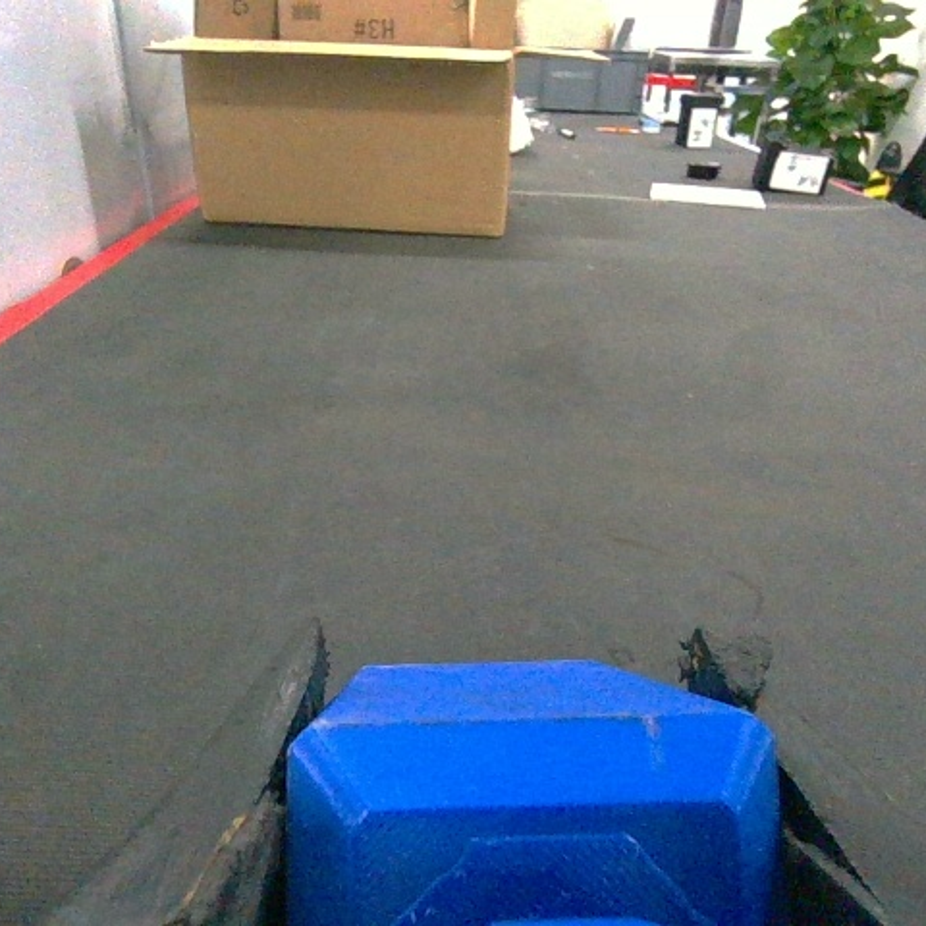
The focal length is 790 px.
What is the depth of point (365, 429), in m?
0.629
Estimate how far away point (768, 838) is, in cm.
6.8
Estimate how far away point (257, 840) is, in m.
0.065
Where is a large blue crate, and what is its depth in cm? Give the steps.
Pixel: (498, 791)
Edges: (288, 793), (776, 793)
Apparent span = 776 - 288 = 488 px
Actual span ~ 4.3 cm
Distance = focal length * actual span / apparent span = 790 * 4.3 / 488 = 7.0 cm
